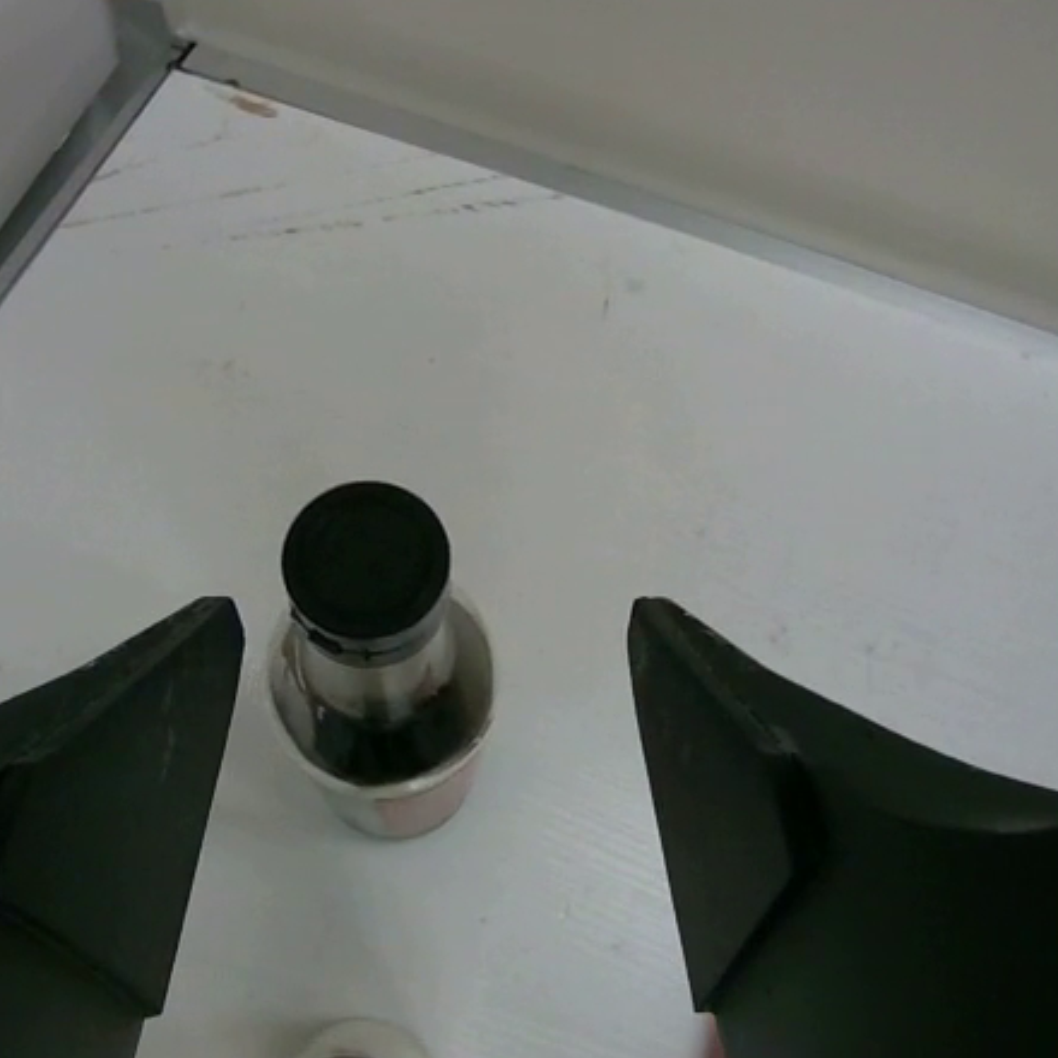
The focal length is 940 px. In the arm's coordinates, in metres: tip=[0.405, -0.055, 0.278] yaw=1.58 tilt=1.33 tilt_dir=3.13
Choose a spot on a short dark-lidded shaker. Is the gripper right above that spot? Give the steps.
Short dark-lidded shaker: at (378, 652)
Going straight down, the gripper lands at: (411, 751)
Offset right in the picture ~ -0.008 m
Offset up in the picture ~ 0.005 m
Picture right, in the arm's axes = (cos(yaw), sin(yaw)) = (cos(1.58), sin(1.58)) = (-0.009, 1.000)
Picture up, in the arm's axes = (-sin(yaw), cos(yaw)) = (-1.000, -0.009)
Move = offset right * picture right + offset up * picture up = -0.008 * (-0.009, 1.000) + 0.005 * (-1.000, -0.009) = (-0.005, -0.008) m
Target = tip + move = (0.405, -0.055) + (-0.005, -0.008) = (0.400, -0.063) m
Distance to move = sqrt((-0.005)**2 + (-0.008)**2) = 0.009 m
Lined up (within 0.02 m)? 0.009 < 0.02, so yes
